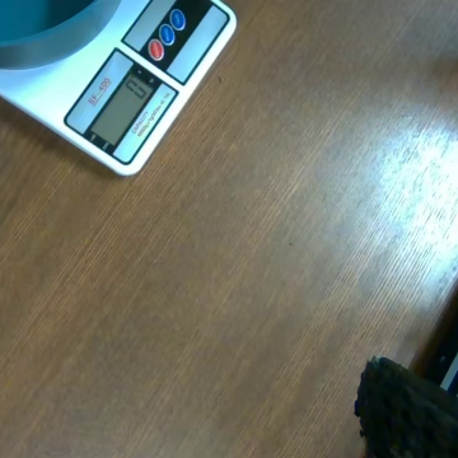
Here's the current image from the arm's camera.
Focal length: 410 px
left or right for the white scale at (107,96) Easy: left.
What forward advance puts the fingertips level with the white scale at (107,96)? Something like 9.3 inches.
